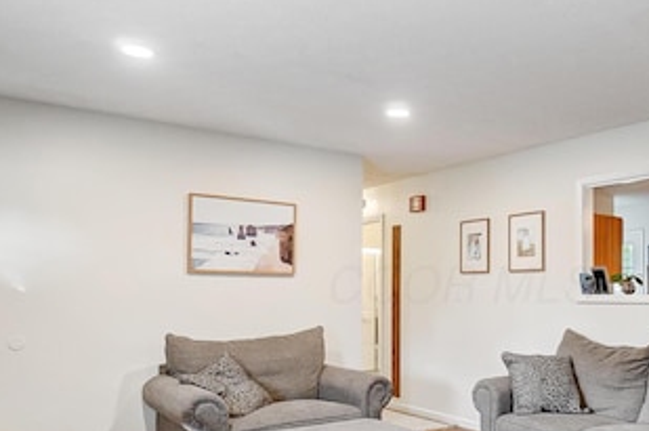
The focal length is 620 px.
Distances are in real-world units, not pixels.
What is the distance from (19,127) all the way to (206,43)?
5.98ft

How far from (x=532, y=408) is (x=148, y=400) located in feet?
8.31

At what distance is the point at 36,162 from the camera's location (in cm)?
460

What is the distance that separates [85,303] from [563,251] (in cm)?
350

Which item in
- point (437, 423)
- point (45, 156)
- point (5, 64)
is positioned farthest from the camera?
point (437, 423)

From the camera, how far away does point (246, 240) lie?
514 cm

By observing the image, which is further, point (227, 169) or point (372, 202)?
point (372, 202)

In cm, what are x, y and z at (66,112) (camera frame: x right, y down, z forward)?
(-165, -65, 471)

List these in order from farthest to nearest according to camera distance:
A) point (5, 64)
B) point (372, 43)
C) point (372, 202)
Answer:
point (372, 202), point (5, 64), point (372, 43)

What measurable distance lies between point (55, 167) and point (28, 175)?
17cm

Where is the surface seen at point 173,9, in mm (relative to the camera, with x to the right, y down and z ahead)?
(-615, -878, 3028)

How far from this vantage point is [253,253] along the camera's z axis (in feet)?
16.9

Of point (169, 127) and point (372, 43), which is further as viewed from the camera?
point (169, 127)

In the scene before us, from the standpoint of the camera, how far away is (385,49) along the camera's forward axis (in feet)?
10.7

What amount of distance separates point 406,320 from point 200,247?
246 centimetres

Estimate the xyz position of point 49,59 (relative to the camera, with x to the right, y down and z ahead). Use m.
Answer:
(-1.39, -0.79, 3.79)

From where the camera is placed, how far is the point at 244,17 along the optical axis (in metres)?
3.05

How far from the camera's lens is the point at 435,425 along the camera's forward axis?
565cm

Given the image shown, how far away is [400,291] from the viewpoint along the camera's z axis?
6626 millimetres

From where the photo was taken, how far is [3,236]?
14.6ft

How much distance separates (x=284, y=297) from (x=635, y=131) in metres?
3.05

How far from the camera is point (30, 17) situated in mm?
3252

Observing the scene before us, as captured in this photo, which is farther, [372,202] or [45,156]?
[372,202]
